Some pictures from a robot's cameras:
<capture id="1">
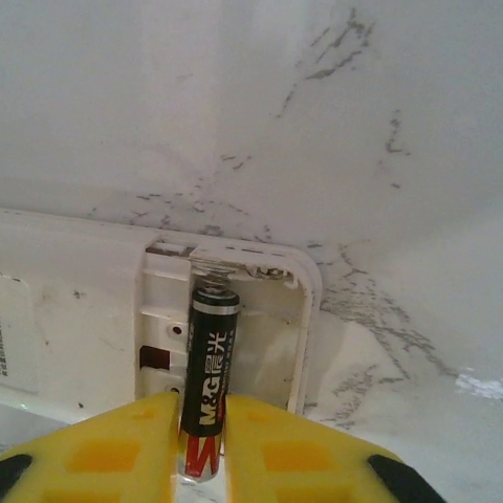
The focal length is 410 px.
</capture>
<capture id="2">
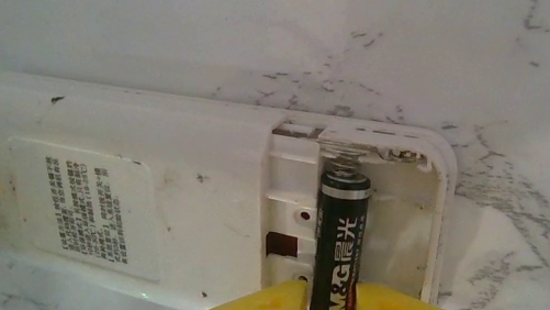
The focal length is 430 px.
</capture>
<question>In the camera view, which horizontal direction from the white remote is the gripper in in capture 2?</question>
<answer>right</answer>
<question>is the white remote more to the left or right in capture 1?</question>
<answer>left</answer>
